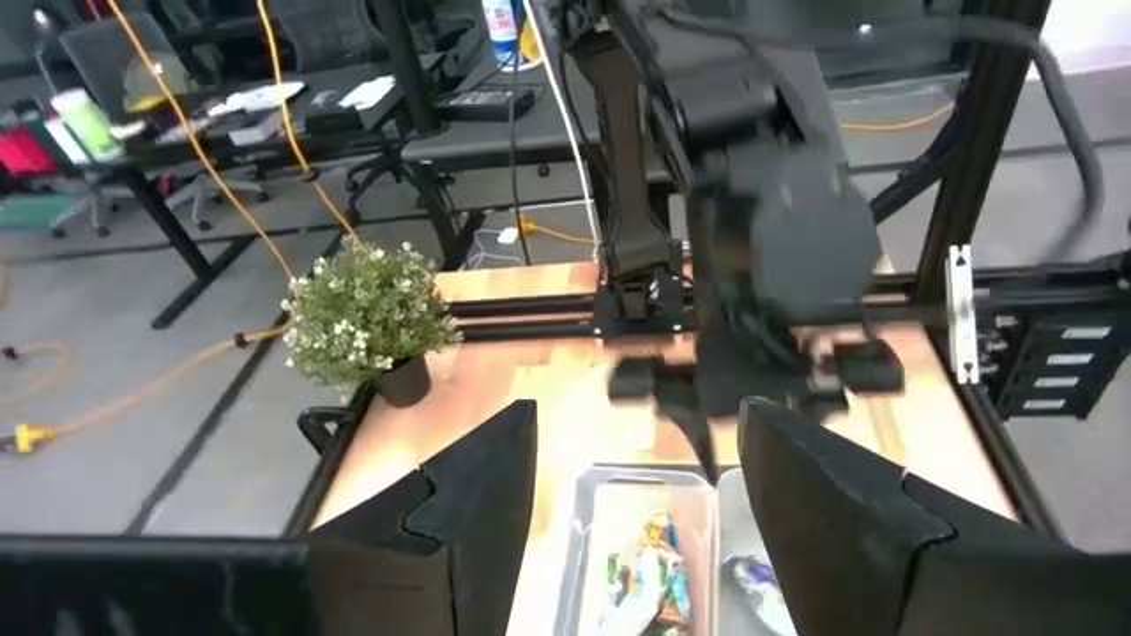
teleop here, will the small leafy plant fit between the pads at 14 centimetres open? Reply YES or NO. -> NO
Along the viewing direction, how far away is the small leafy plant? Write numbers in words. -> sixty-four centimetres
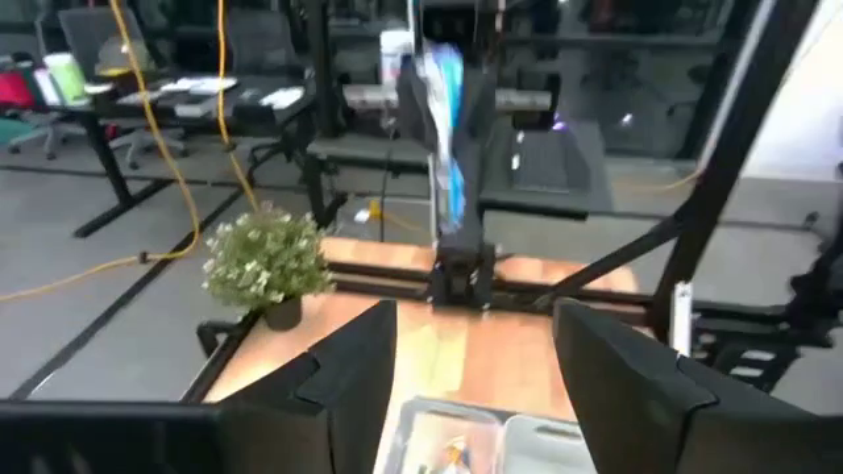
Along the viewing direction, how far away is the small leafy plant? Write numbers in words. -> sixty-five centimetres
